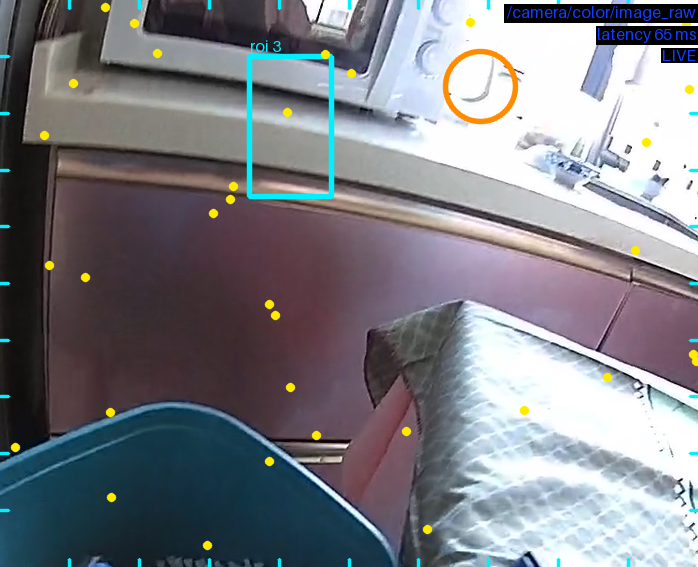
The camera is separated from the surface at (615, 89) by 1.176 m.
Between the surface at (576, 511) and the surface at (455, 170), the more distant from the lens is the surface at (455, 170).
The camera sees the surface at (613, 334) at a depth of 0.771 m.
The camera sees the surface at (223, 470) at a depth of 0.318 m.
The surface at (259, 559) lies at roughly 0.312 m from the camera.
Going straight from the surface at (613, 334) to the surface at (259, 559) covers 0.642 m.
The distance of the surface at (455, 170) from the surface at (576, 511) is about 0.386 m.
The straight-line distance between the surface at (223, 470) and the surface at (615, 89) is 1.240 m.
